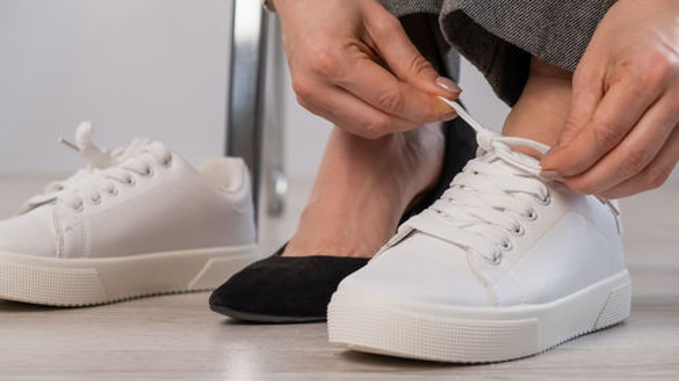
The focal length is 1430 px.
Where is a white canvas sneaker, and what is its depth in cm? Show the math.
Pixel: (488, 267)
Endpoints: (327, 324), (618, 224)
Size in pixels = sqrt((618 - 327)^2 + (324 - 224)^2) = 308 px
Physical size ≈ 20.3 cm
Distance = focal length * physical size / size in pixels = 1430 * 20.3 / 308 = 94.2 cm
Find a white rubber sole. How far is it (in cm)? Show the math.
Pixel: (474, 324)
Endpoints: (330, 332), (629, 313)
Size in pixels = sqrt((629 - 330)^2 + (332 - 313)^2) = 300 px
Physical size ≈ 18.9 cm
Distance = focal length * physical size / size in pixels = 1430 * 18.9 / 300 = 90.1 cm
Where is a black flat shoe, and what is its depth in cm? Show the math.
Pixel: (318, 273)
Endpoints: (239, 319), (475, 148)
Size in pixels = sqrt((475 - 239)^2 + (319 - 148)^2) = 291 px
Physical size ≈ 20.9 cm
Distance = focal length * physical size / size in pixels = 1430 * 20.9 / 291 = 102.7 cm
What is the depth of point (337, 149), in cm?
115.0
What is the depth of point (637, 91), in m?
0.89
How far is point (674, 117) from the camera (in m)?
0.89
